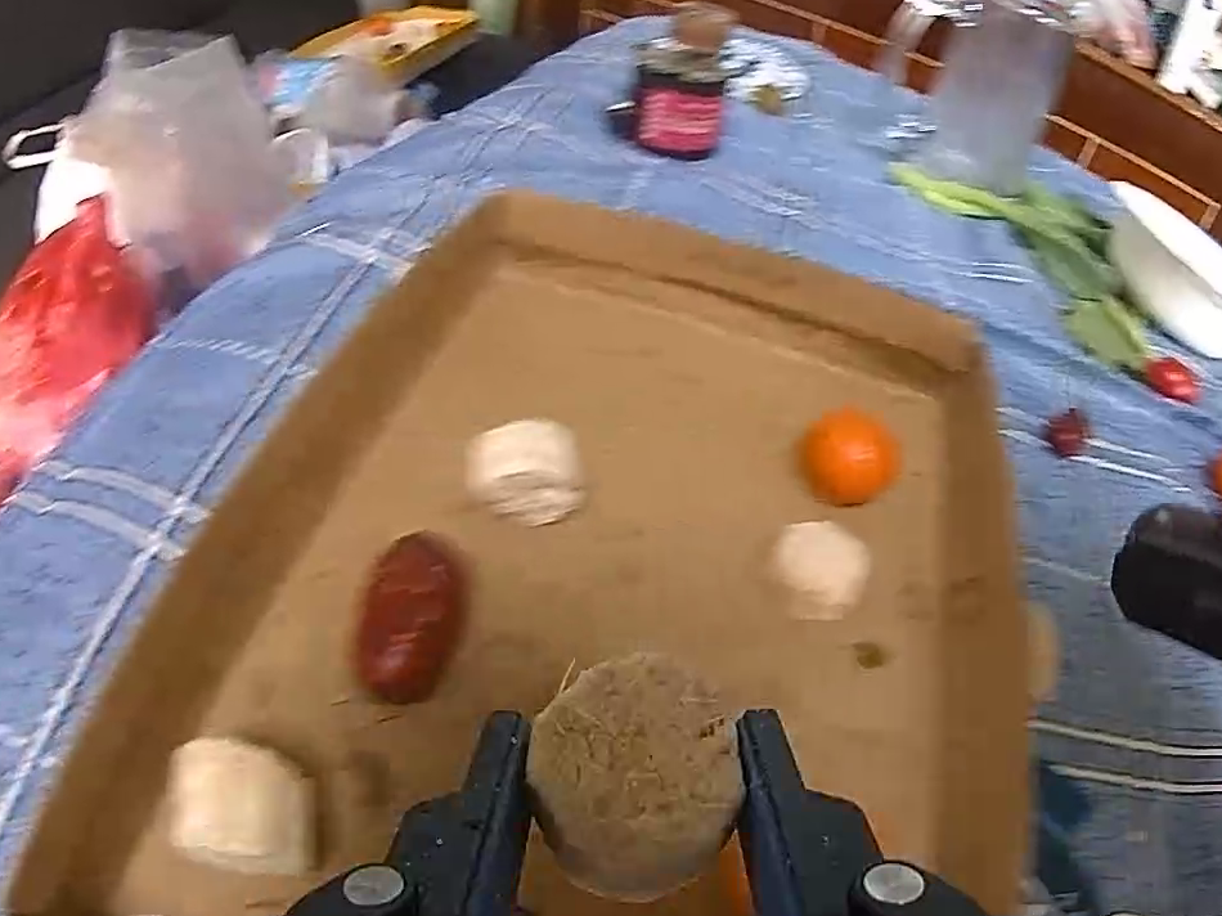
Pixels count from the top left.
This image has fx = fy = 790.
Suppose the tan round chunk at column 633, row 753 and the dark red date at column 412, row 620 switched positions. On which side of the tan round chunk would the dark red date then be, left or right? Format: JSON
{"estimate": "right"}

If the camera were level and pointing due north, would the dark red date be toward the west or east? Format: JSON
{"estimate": "west"}

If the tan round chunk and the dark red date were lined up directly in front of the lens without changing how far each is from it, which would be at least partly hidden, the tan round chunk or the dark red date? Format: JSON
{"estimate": "the dark red date"}

